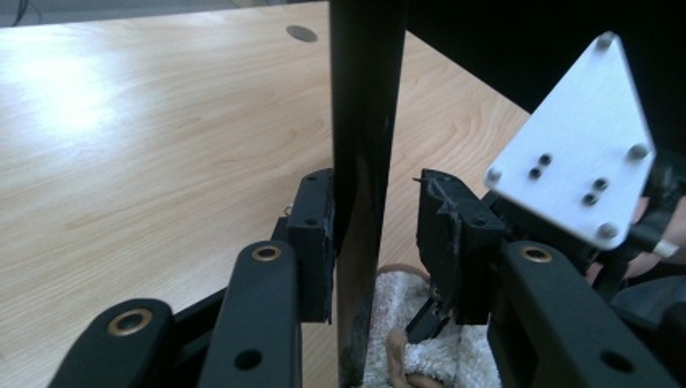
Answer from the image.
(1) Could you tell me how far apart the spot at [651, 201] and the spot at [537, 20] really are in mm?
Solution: approximately 786 millimeters
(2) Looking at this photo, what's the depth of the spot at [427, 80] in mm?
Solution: approximately 563 millimeters
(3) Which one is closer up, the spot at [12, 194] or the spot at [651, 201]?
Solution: the spot at [651, 201]
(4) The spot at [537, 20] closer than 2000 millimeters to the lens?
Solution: yes
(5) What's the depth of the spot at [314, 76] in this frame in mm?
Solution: approximately 460 millimeters
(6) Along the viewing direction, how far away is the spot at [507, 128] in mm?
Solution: approximately 542 millimeters
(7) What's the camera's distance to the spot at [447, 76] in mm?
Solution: approximately 596 millimeters
